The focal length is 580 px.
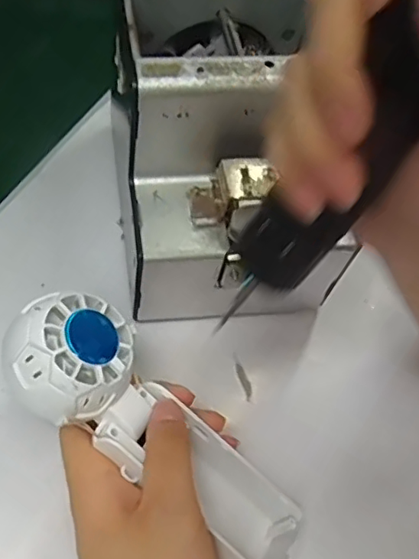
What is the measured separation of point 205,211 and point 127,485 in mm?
151

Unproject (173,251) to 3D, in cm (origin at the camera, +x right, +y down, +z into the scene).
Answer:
(-2.0, -1.5, 31.0)

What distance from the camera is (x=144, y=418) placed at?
284 mm

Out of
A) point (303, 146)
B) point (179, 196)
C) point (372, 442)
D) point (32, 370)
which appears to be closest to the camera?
point (303, 146)

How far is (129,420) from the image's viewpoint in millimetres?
278

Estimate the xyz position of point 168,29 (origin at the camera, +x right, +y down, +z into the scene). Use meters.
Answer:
(-0.025, -0.150, 0.345)

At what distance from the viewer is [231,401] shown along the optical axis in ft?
1.157

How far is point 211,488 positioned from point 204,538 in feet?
0.213

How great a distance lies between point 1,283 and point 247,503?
20.3 cm

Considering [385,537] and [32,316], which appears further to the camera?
[385,537]

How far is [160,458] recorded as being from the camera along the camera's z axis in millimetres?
260

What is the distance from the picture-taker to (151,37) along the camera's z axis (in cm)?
34.5

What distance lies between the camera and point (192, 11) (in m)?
0.340

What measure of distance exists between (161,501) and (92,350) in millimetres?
71

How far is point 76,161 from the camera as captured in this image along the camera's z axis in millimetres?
402

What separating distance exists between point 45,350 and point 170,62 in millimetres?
154

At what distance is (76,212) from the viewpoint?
0.390 metres

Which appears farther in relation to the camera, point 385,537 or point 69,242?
point 69,242

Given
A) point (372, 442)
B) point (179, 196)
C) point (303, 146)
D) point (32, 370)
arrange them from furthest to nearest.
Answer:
point (372, 442) → point (179, 196) → point (32, 370) → point (303, 146)

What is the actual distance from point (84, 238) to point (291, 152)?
21.9cm

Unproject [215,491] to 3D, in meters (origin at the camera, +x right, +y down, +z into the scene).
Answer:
(0.003, 0.111, 0.310)

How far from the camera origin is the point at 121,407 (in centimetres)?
27.8

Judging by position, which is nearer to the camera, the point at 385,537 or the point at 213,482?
the point at 213,482
